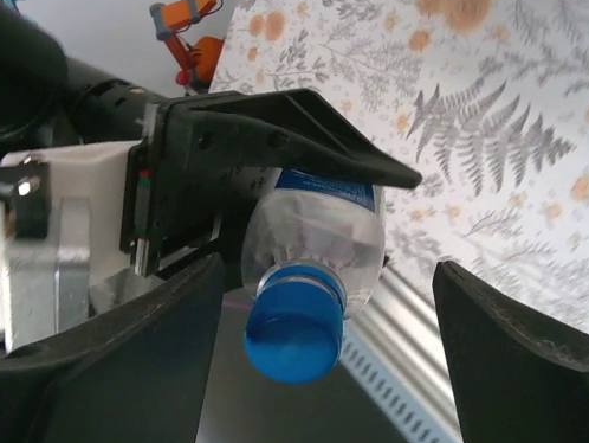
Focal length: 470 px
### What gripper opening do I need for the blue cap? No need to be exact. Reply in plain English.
The breadth of the blue cap is about 3 centimetres.

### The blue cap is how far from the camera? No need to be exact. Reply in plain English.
The distance between the lens and the blue cap is 14 centimetres.

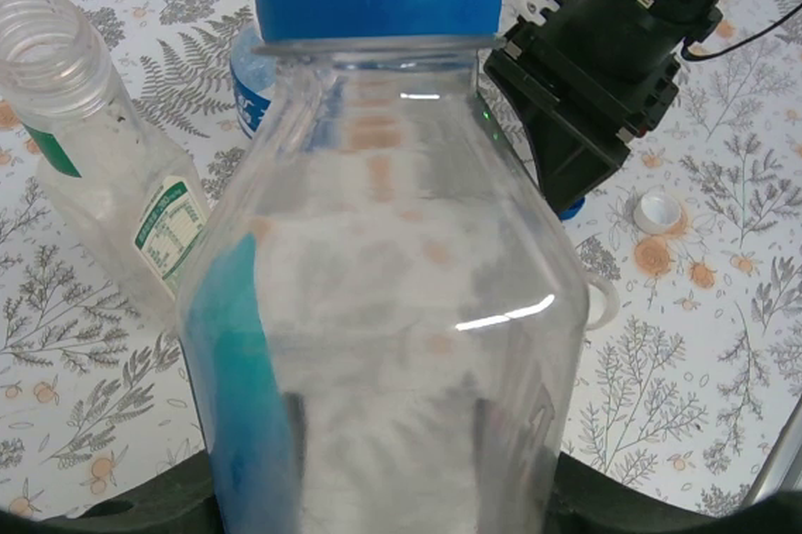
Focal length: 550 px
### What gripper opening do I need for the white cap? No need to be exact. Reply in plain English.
The breadth of the white cap is about 4 centimetres.

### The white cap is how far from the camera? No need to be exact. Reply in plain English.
The distance between the lens and the white cap is 42 centimetres.

